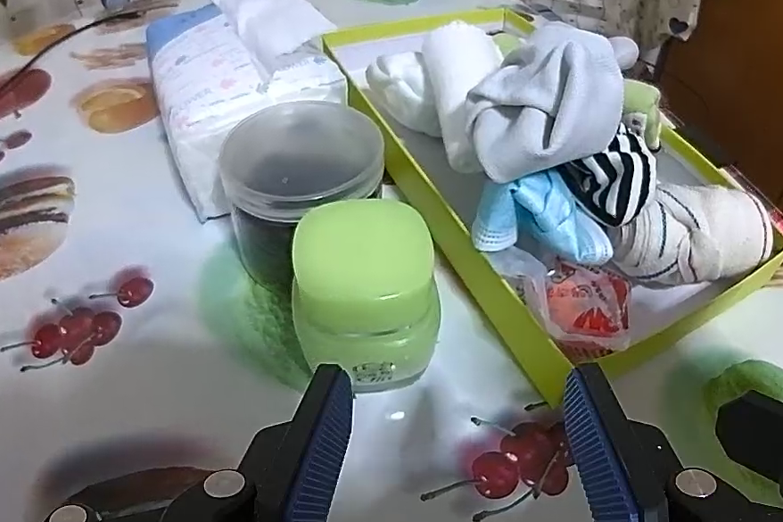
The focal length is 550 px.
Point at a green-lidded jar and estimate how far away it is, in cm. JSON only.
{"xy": [366, 294], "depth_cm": 16.8}
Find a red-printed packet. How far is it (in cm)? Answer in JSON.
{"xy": [578, 302], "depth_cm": 20.2}
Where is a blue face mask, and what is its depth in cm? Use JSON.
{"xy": [547, 222], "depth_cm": 20.9}
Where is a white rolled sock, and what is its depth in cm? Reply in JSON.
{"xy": [703, 227], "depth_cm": 22.6}
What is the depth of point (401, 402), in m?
0.21
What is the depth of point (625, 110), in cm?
26.3
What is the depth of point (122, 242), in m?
0.24
